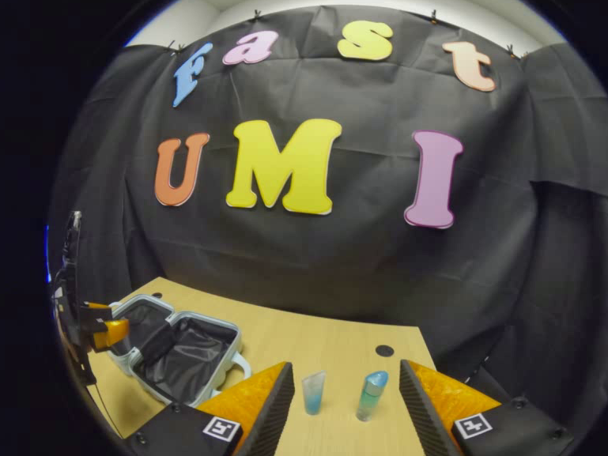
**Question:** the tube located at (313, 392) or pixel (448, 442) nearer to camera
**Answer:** That would be pixel (448, 442).

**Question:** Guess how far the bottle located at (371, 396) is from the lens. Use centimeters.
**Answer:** Looks like 36.3 centimeters.

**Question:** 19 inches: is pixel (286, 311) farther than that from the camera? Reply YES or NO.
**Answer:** YES.

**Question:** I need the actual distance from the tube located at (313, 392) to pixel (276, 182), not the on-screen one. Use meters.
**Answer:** 0.691 meters or so.

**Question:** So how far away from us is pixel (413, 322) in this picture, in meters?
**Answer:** Roughly 0.813 meters.

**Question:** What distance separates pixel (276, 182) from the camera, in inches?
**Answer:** Looks like 33.3 inches.

